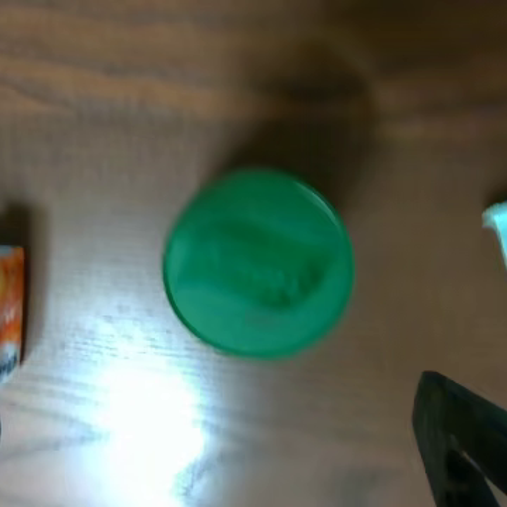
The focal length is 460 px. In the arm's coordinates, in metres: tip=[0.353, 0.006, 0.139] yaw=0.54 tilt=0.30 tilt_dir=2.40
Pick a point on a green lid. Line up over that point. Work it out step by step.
Green lid: at (258, 262)
Where the gripper would land: (213, 323)
Gap right in the image ≈ 0.016 m
Gap up in the image ≈ 0.022 m
Image right, in the arm's axes = (cos(yaw), sin(yaw)) = (cos(0.54), sin(0.54)) = (0.858, 0.514)
Image up, in the arm's axes = (-sin(yaw), cos(yaw)) = (-0.514, 0.858)
Move = gap right × image right + gap up × image up = 0.016 × (0.858, 0.514) + 0.022 × (-0.514, 0.858) = (0.002, 0.027) m
New position = tip + move = (0.353, 0.006) + (0.002, 0.027) = (0.355, 0.033) m
Distance to move = √(0.002² + 0.027²) = 0.027 m
Lined up already (within 0.02 m)? 0.027 ≥ 0.02, so no
